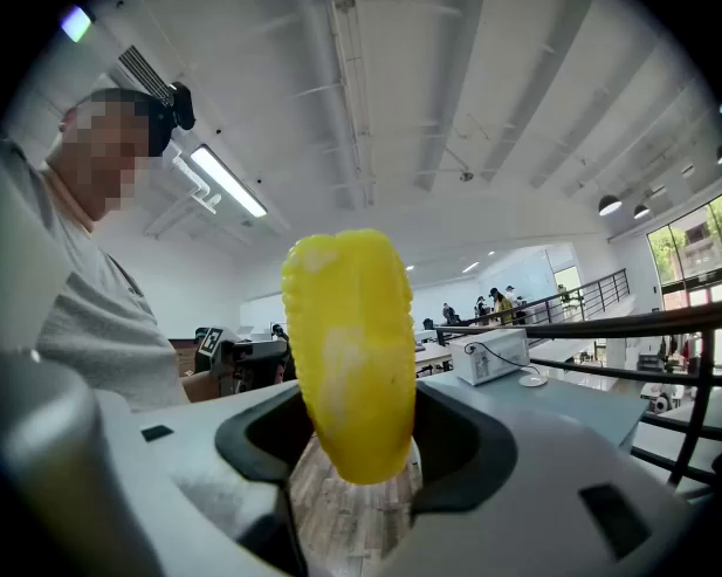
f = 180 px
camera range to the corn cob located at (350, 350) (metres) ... 0.06
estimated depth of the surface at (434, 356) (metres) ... 1.95
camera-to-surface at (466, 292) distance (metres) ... 6.52
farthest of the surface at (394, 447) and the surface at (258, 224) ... surface at (258, 224)
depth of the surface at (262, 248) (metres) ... 3.17
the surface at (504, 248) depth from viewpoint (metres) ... 3.01
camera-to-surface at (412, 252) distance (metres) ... 2.94
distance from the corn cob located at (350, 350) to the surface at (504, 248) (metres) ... 4.28
